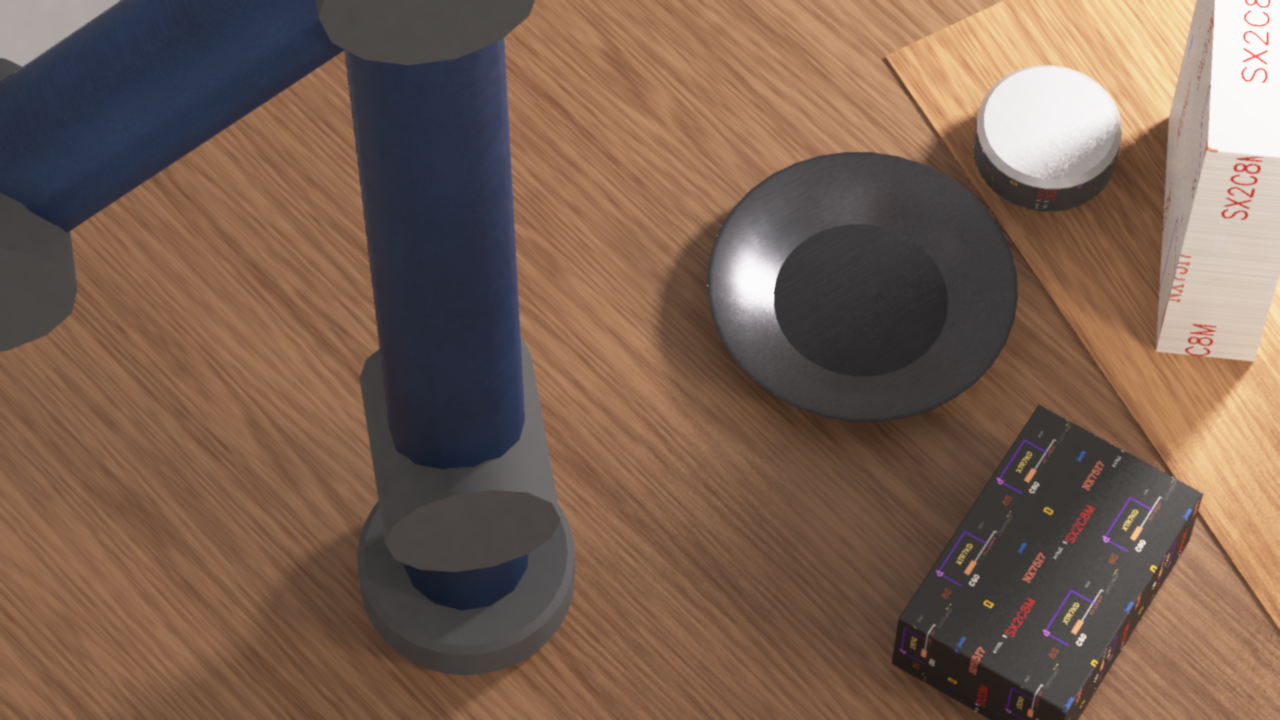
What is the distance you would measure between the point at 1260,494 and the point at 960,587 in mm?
206

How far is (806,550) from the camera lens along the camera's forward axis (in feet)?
7.482

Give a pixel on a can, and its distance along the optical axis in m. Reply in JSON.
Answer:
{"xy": [1047, 138], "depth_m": 2.368}

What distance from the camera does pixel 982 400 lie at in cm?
232.7

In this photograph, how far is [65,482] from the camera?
2.296 meters

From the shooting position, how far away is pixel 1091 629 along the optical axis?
2.192m

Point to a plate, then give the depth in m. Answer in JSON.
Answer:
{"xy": [862, 286], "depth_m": 2.358}

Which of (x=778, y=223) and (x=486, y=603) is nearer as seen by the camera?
(x=486, y=603)

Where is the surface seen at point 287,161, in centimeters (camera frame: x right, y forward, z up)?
(-20.8, 239.9, 11.7)

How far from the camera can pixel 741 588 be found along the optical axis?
2269mm

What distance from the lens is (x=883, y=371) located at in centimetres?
233.1

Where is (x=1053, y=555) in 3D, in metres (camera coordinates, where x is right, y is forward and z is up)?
(0.225, 2.213, -0.106)

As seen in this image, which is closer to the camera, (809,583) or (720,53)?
(809,583)

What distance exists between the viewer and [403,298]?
1.926 metres

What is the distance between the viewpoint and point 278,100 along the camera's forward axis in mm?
2419

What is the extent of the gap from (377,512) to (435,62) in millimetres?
558

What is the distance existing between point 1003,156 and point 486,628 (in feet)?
1.385

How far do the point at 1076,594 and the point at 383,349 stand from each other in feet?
1.424
